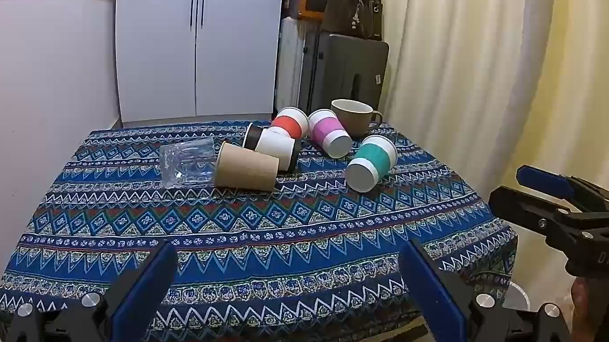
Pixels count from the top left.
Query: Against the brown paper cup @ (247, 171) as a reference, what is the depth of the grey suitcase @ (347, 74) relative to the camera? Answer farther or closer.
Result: farther
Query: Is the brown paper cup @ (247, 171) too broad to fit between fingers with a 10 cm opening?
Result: no
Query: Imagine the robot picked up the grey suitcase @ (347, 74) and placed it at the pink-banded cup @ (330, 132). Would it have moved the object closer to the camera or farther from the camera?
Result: closer
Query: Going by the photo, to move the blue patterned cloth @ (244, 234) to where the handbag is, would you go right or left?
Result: right
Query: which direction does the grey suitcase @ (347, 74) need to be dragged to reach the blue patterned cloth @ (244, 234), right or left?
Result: left
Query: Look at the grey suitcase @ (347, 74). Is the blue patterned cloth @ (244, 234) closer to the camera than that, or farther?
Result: closer
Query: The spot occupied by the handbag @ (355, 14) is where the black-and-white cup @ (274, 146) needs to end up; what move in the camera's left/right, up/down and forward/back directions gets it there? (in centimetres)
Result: 33.4 cm right; 67.6 cm up; 67.8 cm forward
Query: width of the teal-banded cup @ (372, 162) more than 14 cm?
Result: no
